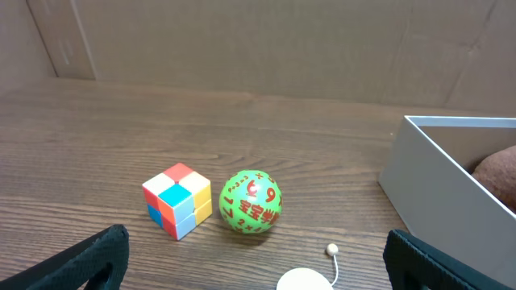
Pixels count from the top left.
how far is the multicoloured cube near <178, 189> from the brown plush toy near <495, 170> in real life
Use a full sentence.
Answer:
The multicoloured cube near <178, 189> lies at a distance from the brown plush toy near <495, 170> of about 35.3 centimeters.
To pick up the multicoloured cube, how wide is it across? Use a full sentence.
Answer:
Width-wise, the multicoloured cube comes in at 7.0 centimeters.
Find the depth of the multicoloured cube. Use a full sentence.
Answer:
Judging by eye, the multicoloured cube is 26.1 centimeters from the camera.
